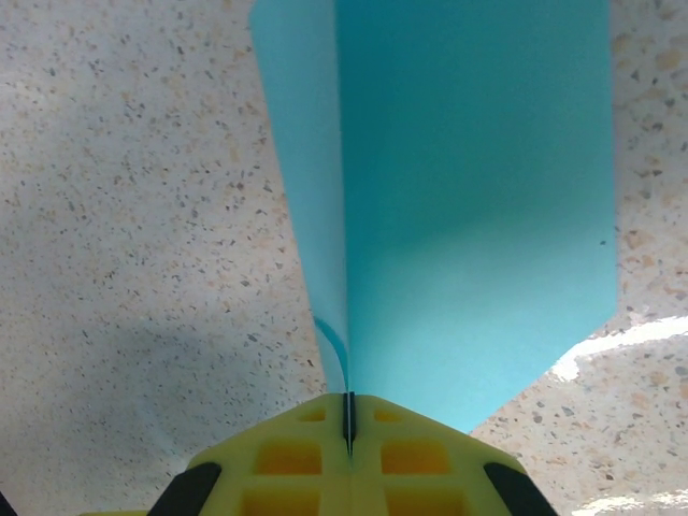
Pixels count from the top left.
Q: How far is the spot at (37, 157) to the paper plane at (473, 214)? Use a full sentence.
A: The vector from the spot at (37, 157) to the paper plane at (473, 214) has a length of 21cm.
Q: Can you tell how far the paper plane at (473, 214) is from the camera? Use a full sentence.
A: The range from the camera to the paper plane at (473, 214) is 12cm.
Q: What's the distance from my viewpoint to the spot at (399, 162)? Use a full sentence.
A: The spot at (399, 162) lies at roughly 12cm from the camera.
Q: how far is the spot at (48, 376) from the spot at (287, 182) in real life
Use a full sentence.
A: The straight-line distance between the spot at (287, 182) and the spot at (48, 376) is 27cm.
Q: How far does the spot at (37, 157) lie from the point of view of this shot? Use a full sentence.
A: The spot at (37, 157) is at a depth of 21cm.
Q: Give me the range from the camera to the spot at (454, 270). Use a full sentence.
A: The spot at (454, 270) is at a depth of 12cm.
